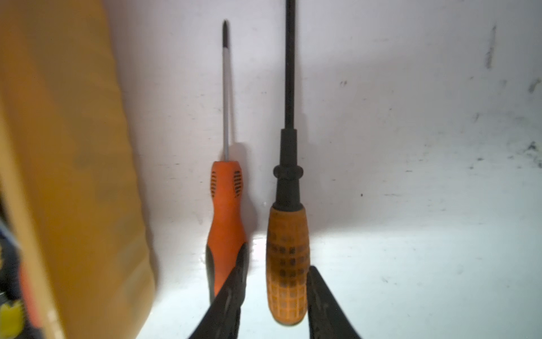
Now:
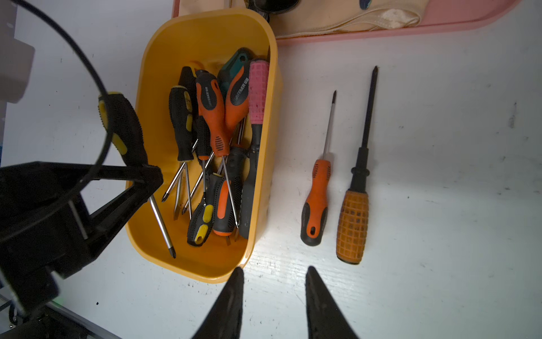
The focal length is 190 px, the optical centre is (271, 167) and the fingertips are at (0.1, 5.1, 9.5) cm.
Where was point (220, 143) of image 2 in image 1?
out of view
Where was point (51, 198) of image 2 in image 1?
out of view
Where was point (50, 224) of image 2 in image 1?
out of view
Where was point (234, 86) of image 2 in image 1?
out of view
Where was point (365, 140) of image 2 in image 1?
[289, 115]
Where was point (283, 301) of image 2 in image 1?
out of view
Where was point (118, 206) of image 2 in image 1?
out of view
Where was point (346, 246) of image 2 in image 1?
[280, 303]
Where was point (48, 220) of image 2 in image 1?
out of view
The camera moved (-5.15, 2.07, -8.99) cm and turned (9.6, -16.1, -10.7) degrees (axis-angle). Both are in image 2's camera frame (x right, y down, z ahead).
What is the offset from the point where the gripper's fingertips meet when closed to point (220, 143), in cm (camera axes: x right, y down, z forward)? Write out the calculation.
Match in image 1: out of view, so can't triangulate
Depth by eye: about 20.0 cm
Right of the camera = (x - centre x) * depth / focal length = (220 - 271) * 20.0 / 190 = -5.4 cm
Down from the camera = (y - centre y) * depth / focal length = (143 - 167) * 20.0 / 190 = -2.5 cm
Offset = (right, down, depth) - fingertips = (-5.4, -2.5, 20.0) - (0.1, 5.1, 9.5) = (-5.5, -7.6, 10.5) cm
Between the fingers? no
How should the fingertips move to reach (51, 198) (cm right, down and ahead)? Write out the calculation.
Match in image 1: out of view, so can't triangulate
Depth by eye: about 9.8 cm
Right of the camera = (x - centre x) * depth / focal length = (51 - 271) * 9.8 / 190 = -11.3 cm
Down from the camera = (y - centre y) * depth / focal length = (198 - 167) * 9.8 / 190 = 1.6 cm
Offset = (right, down, depth) - fingertips = (-11.3, 1.6, 9.8) - (0.1, 5.1, 9.5) = (-11.4, -3.5, 0.3) cm
Between the fingers? no
